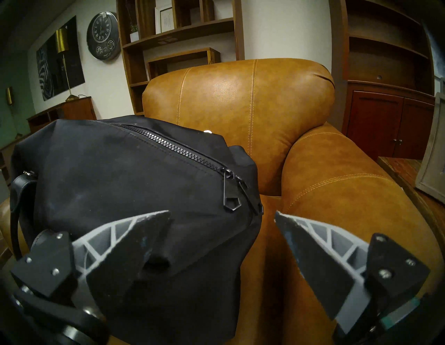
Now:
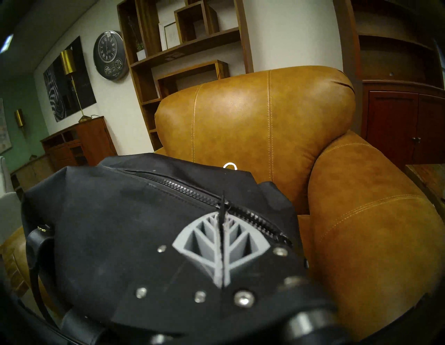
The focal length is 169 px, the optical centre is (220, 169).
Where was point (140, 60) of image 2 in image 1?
[132, 42]
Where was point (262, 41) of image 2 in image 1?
[255, 34]
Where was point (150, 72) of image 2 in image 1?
[141, 55]
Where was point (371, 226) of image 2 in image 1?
[331, 196]
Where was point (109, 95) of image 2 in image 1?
[99, 75]
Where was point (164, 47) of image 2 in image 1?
[157, 30]
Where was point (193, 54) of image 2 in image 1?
[186, 40]
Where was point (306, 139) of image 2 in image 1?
[283, 126]
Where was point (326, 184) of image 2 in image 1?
[297, 165]
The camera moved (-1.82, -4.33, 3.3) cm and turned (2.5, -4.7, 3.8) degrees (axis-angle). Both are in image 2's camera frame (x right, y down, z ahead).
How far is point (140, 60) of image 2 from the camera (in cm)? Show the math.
Match in image 1: (132, 42)
Lens distortion: too large to triangulate
Depth by eye ≈ 140.9 cm
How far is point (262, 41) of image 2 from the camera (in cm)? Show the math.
Match in image 1: (255, 34)
Lens distortion: too large to triangulate
Depth by eye ≈ 130.1 cm
